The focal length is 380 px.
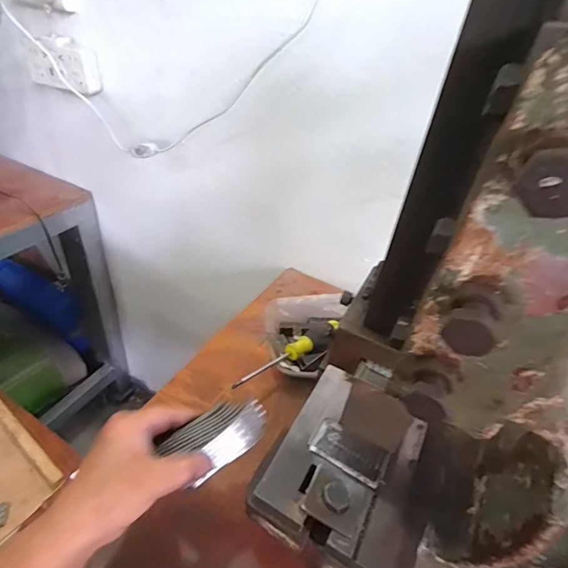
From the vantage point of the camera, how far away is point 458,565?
0.291 metres

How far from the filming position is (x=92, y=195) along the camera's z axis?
849 millimetres

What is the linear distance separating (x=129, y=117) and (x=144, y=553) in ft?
2.167

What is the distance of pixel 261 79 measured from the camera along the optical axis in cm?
50.1

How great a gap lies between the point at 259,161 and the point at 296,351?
0.351 metres

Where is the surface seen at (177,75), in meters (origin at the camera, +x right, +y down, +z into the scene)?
(-0.182, -0.357, 0.632)

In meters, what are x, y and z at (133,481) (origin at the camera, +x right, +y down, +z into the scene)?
(-0.101, 0.131, 0.253)

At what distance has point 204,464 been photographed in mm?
280

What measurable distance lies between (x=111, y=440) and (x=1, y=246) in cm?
64.1

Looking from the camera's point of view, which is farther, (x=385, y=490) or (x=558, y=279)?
(x=385, y=490)

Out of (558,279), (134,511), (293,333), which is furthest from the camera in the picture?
(293,333)

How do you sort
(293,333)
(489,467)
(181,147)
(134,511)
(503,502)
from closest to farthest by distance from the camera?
(134,511) < (503,502) < (489,467) < (293,333) < (181,147)

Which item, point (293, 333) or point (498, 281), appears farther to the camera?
point (293, 333)

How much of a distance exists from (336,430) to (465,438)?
12.5 cm

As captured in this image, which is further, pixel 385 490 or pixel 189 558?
pixel 189 558

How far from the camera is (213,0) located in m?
0.560

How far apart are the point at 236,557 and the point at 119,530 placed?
140 mm

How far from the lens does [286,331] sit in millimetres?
544

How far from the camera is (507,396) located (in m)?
0.170

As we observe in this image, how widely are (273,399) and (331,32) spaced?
0.466 m

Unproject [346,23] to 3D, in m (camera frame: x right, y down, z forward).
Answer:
(0.077, -0.324, 0.468)

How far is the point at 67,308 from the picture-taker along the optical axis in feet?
3.756

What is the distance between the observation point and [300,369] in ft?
1.574
